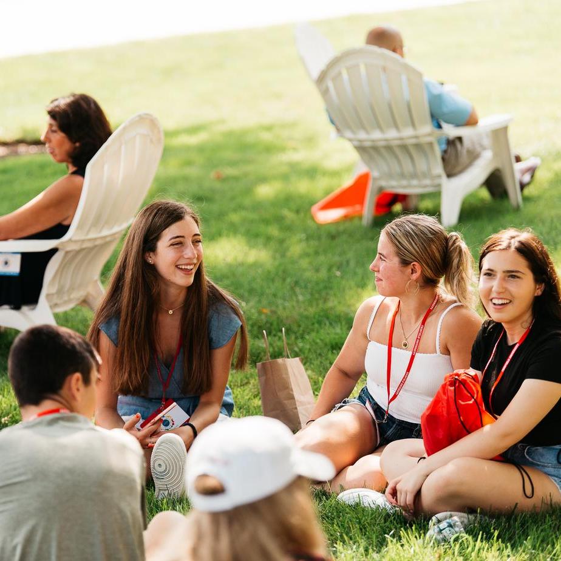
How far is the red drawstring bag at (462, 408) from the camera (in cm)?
622.3
